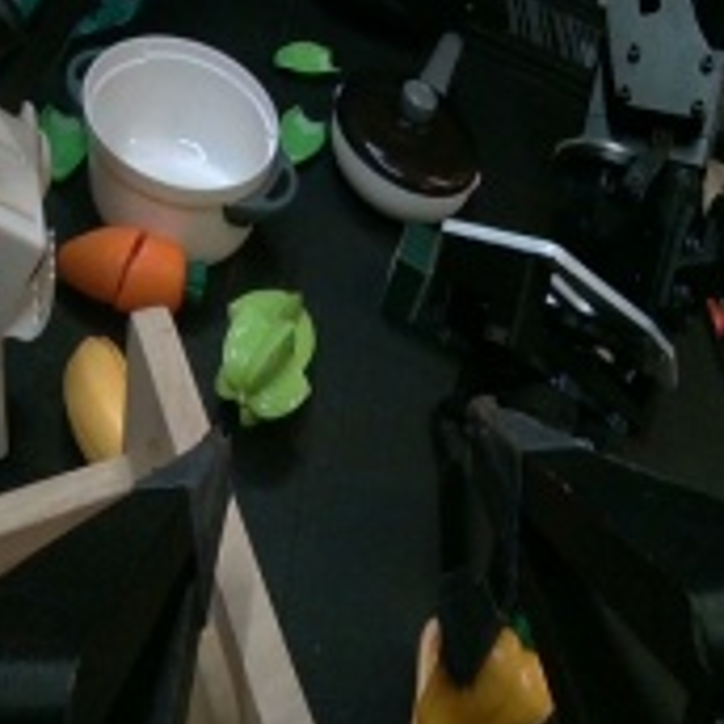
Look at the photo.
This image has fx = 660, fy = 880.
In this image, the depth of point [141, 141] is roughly 15.9 inches.
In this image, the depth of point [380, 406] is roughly 15.0 inches.
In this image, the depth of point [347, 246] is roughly 17.3 inches.
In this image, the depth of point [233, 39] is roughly 20.8 inches.
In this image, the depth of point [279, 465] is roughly 13.3 inches.
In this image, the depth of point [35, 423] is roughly 11.8 inches.
